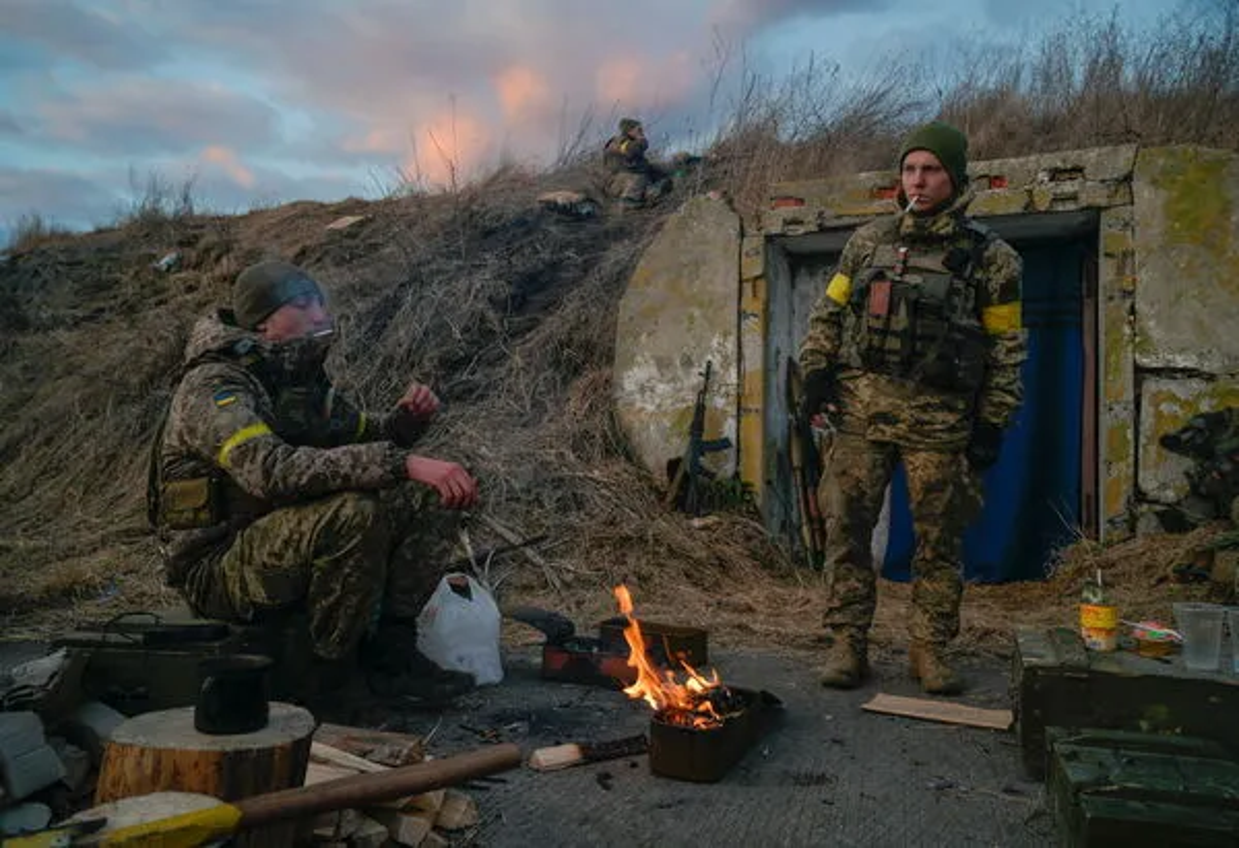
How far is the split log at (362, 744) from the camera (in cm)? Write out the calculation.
Opposite edges: (314, 738), (425, 753)
Physical size ≈ 35.6 cm
Apparent size = √((425 - 314)² + (753 - 738)²) = 112 px
Focal length ≈ 990 px
Depth = focal length · physical size / apparent size = 990 · 35.6 / 112 = 314.7 cm
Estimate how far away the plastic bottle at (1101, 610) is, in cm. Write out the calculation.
Opposite edges: (1099, 568), (1098, 651)
Physical size ≈ 30.0 cm
Apparent size = √((1099 - 1098)² + (651 - 568)²) = 83 px
Depth = focal length · physical size / apparent size = 990 · 30.0 / 83 = 357.8 cm
